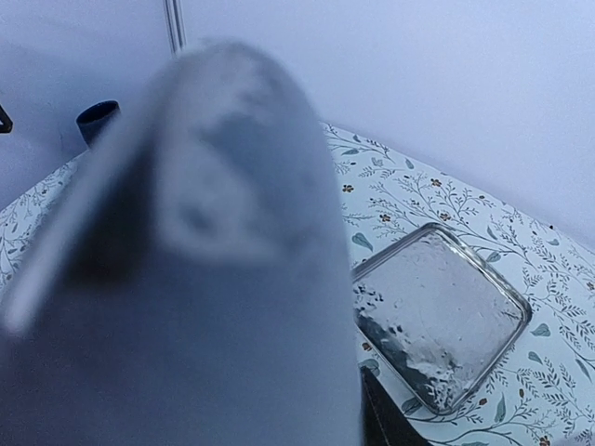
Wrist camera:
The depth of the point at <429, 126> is 472 mm.
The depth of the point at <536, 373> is 252 mm.
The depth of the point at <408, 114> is 482 mm.
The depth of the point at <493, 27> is 312 mm.
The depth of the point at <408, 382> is 265 mm.
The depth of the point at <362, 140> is 545 mm.
